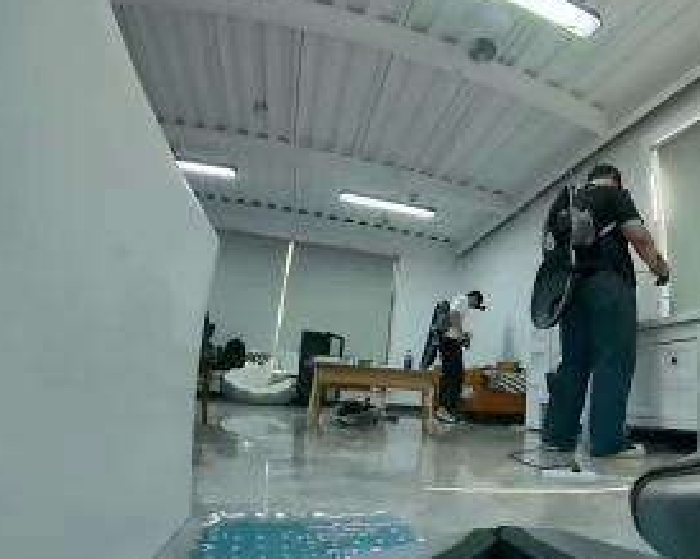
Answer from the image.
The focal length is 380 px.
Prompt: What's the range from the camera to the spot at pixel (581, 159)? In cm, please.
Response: It's 338.7 cm away.

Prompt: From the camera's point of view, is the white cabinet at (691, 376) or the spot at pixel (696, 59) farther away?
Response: Probably the spot at pixel (696, 59).

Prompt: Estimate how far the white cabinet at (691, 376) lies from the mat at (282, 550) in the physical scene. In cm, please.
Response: About 209.9 cm apart.

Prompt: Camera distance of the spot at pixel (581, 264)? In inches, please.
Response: Its depth is about 68.4 in.

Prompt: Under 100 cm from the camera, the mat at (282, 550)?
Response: yes

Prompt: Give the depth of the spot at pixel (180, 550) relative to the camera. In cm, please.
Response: 56.7 cm or so.

